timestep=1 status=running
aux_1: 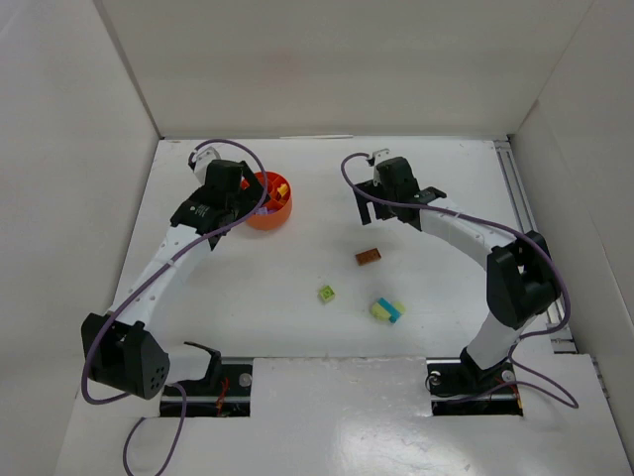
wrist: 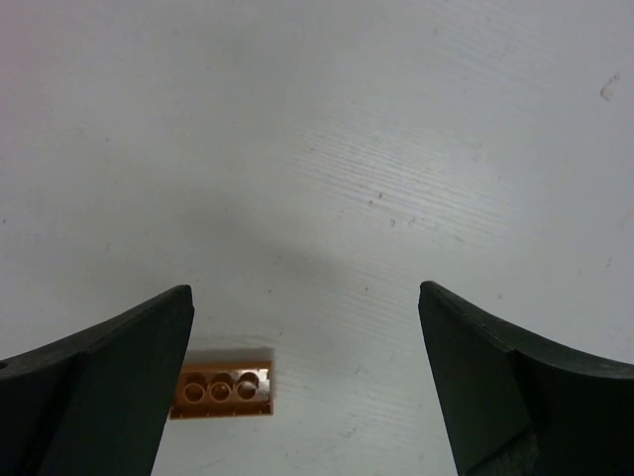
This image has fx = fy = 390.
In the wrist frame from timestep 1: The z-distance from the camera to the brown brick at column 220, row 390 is 0.248 metres.
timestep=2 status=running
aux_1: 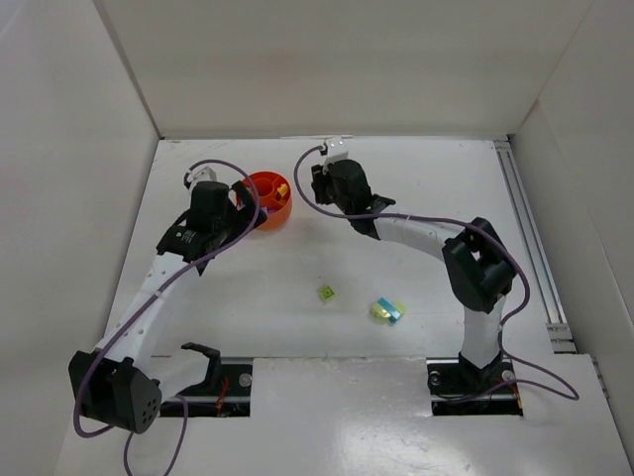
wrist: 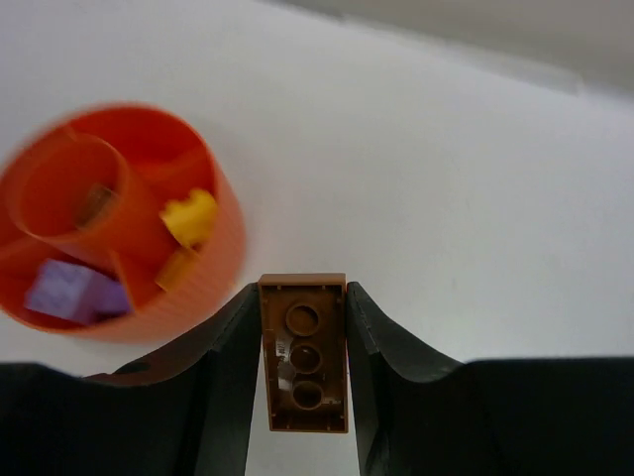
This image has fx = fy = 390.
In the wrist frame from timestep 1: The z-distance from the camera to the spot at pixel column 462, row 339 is 0.102 metres.
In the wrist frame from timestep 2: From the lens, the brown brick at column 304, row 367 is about 0.145 metres away.
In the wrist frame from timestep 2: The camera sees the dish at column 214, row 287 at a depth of 0.253 metres.
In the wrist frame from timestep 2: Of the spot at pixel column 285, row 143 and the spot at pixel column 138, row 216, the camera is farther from the spot at pixel column 285, row 143.
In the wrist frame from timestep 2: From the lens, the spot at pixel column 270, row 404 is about 0.149 metres away.
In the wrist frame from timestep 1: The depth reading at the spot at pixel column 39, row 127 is 0.232 metres.
